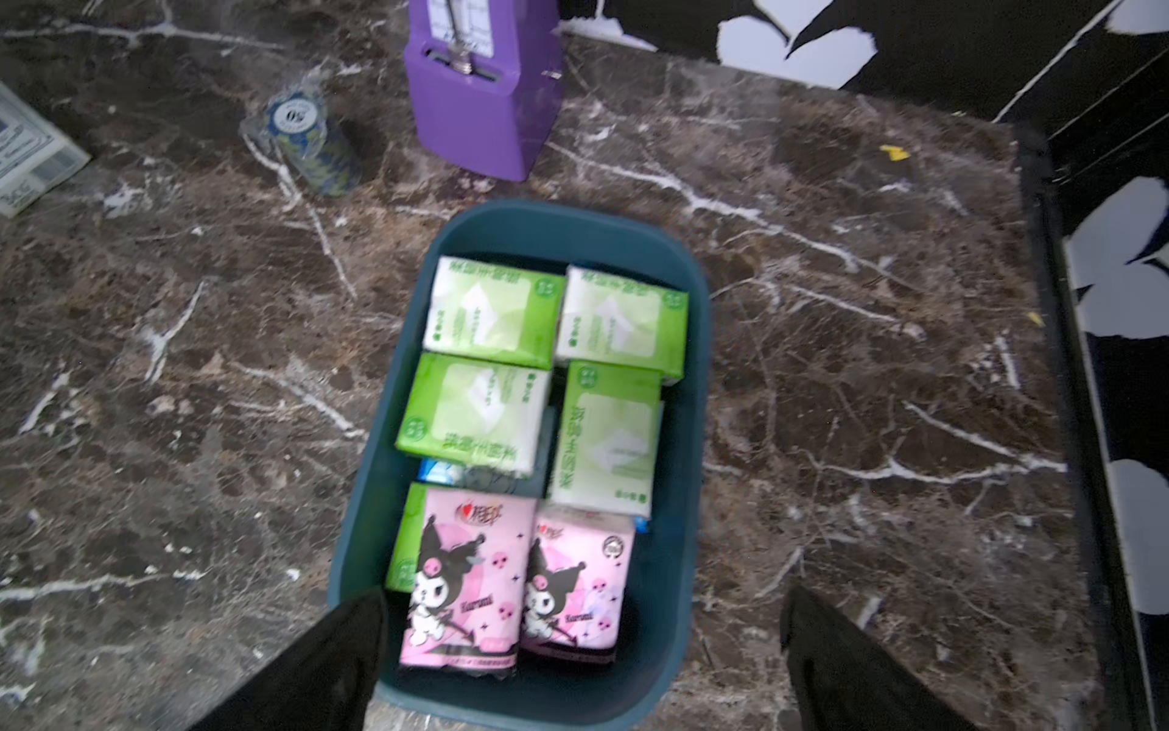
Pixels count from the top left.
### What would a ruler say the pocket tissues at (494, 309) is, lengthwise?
I'd guess 7.2 cm.

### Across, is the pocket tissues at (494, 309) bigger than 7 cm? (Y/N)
N.

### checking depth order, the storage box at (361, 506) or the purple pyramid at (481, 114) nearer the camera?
The storage box is nearer.

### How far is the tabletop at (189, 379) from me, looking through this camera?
The depth is 26.9 cm.

